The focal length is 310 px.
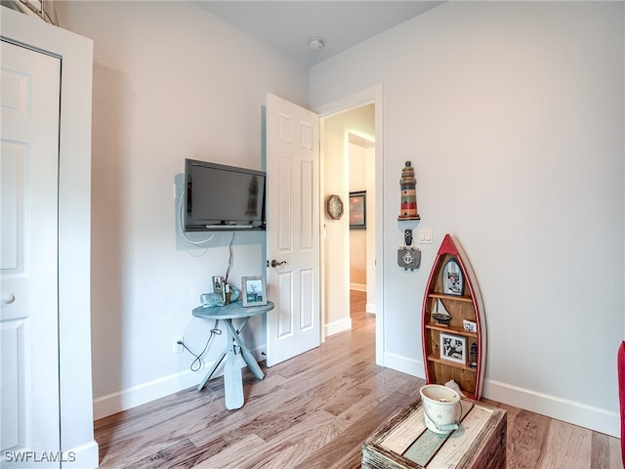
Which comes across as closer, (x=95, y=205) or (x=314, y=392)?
(x=95, y=205)

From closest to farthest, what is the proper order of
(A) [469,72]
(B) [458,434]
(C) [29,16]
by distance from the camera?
(B) [458,434] → (C) [29,16] → (A) [469,72]

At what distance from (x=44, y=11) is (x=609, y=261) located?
336 centimetres

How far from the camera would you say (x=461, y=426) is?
121 centimetres

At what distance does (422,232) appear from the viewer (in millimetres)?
2484

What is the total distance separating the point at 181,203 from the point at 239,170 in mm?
519

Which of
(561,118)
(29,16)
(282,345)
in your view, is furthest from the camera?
(282,345)

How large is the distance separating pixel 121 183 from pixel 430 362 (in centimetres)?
254

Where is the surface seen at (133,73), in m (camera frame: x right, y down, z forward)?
(-1.22, -1.09, 2.09)

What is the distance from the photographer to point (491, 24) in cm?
216

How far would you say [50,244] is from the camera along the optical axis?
1.46m

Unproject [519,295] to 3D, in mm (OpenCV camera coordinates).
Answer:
(1386, 410, 2070)

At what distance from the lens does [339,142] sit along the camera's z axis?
149 inches

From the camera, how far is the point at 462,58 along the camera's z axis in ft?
7.52

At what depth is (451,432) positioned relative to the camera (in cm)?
118

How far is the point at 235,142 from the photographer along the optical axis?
2.68 meters

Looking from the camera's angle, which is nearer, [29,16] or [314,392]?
[29,16]

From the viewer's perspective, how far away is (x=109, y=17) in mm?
1994

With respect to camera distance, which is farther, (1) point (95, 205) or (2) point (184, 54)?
(2) point (184, 54)

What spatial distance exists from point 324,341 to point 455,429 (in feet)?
7.38

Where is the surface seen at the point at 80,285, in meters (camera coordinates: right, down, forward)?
(-1.14, 0.25, 1.52)

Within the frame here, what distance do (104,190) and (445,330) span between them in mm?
2513

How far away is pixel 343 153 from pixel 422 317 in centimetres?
227
